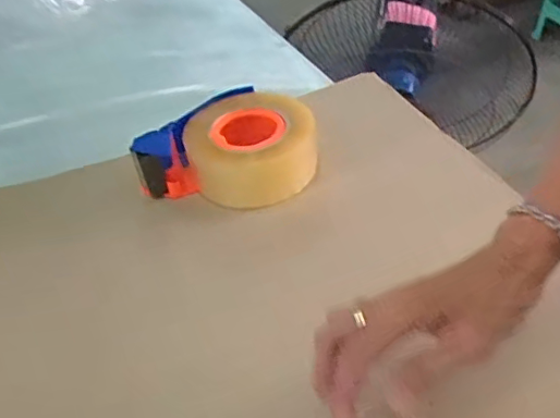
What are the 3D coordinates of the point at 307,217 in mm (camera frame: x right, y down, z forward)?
(28, 8, 611)

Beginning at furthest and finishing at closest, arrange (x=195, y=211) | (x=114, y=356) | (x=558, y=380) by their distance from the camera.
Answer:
(x=195, y=211) > (x=114, y=356) > (x=558, y=380)

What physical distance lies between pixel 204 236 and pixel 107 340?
0.128 metres

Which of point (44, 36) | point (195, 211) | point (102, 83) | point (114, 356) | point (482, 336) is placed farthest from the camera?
point (44, 36)

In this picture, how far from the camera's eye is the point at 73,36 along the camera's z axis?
35.94 inches

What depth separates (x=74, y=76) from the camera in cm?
87.0

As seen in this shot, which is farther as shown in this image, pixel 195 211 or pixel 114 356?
pixel 195 211

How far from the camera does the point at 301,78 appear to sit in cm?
75.2

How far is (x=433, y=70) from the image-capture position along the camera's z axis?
0.958 metres

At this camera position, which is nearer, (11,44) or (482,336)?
(482,336)

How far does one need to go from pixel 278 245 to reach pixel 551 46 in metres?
1.824

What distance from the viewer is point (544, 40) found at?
2.079 metres

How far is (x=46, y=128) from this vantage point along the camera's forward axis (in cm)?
73.4

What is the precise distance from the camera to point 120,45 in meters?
0.903

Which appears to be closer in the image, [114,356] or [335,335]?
[335,335]

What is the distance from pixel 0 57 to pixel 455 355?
2.749 feet

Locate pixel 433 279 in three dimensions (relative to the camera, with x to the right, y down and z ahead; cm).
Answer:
(9.2, 4.2, 36.7)

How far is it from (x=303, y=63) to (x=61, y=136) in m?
0.308

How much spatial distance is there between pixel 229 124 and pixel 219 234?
0.362 feet

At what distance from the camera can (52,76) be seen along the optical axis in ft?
2.926

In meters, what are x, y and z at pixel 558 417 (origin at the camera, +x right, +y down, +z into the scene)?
(0.173, 0.130, 0.381)

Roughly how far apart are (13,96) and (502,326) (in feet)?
2.701

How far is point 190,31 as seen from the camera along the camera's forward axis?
0.915m
